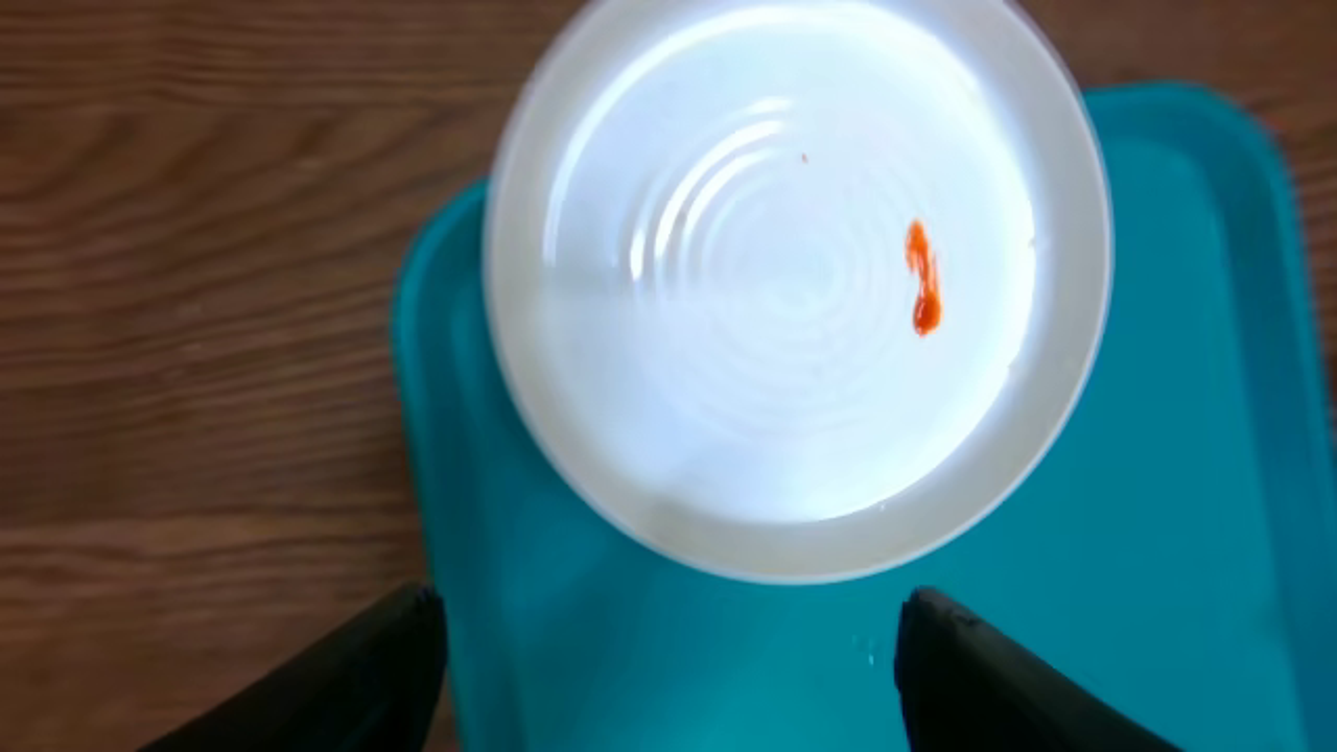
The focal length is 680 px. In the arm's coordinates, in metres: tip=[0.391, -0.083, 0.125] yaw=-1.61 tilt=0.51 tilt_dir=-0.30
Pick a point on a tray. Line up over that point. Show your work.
Tray: pixel (1150, 565)
Where the gripper would land: (615, 507)
Offset right in the image ≈ 0.193 m
Offset up in the image ≈ -0.025 m
Image right, in the arm's axes = (cos(yaw), sin(yaw)) = (cos(-1.61), sin(-1.61)) = (-0.039, -0.999)
Image up, in the arm's axes = (-sin(yaw), cos(yaw)) = (0.999, -0.039)
Move = offset right × image right + offset up × image up = 0.193 × (-0.039, -0.999) + (-0.025) × (0.999, -0.039) = (-0.033, -0.192) m
New position = tip + move = (0.391, -0.083) + (-0.033, -0.192) = (0.358, -0.275) m
Length of the move = √((-0.033)² + (-0.192)²) = 0.195 m
Lined up to begin with (within 0.02 m)? 0.195 ≥ 0.02, so no
